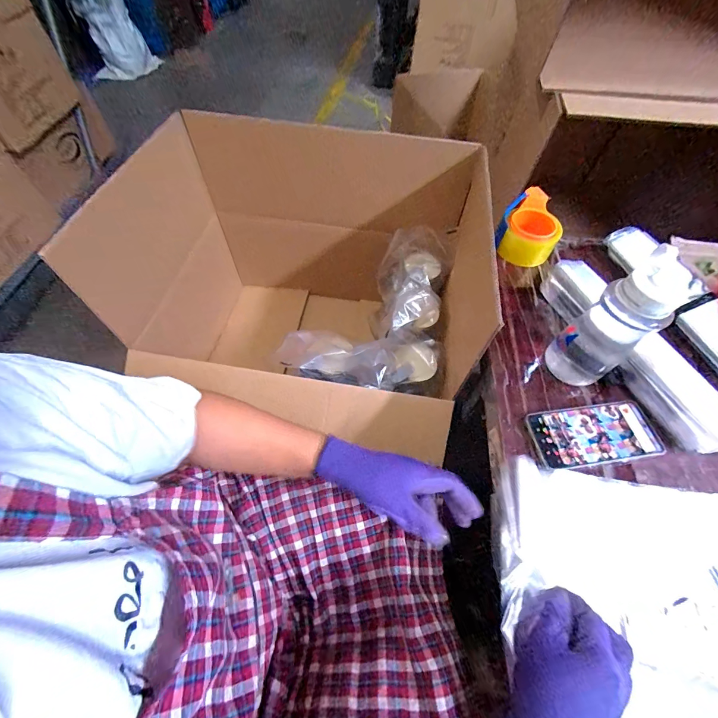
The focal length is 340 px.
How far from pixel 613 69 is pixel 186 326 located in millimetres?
1161

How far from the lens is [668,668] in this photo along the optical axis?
32.1 cm

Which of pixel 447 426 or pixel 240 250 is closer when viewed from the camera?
pixel 447 426

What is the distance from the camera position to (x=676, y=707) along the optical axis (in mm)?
307

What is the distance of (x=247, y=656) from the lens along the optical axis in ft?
1.038

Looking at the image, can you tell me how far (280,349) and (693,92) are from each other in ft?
3.021

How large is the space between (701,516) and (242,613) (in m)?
0.534

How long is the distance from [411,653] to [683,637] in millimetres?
272

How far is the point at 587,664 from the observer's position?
28.0 centimetres

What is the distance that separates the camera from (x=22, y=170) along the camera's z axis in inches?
55.71

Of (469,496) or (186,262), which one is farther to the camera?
(186,262)

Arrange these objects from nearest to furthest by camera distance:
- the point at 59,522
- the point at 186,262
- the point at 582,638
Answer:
the point at 59,522, the point at 582,638, the point at 186,262

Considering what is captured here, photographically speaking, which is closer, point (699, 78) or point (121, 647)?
point (121, 647)

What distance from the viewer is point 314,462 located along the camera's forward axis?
37.2 cm

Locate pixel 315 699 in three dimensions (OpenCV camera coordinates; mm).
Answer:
(-47, 368, 369)

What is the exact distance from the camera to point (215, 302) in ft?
3.495

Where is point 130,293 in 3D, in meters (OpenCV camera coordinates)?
(-0.675, -0.194, 1.009)

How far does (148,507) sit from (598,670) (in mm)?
383

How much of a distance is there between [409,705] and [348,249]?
94.5 cm

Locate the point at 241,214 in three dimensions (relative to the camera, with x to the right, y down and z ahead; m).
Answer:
(-0.329, -0.404, 0.953)

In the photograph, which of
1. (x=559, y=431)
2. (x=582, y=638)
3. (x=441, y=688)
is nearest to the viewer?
(x=582, y=638)

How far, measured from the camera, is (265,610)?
15.33 inches

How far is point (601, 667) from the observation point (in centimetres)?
27.6
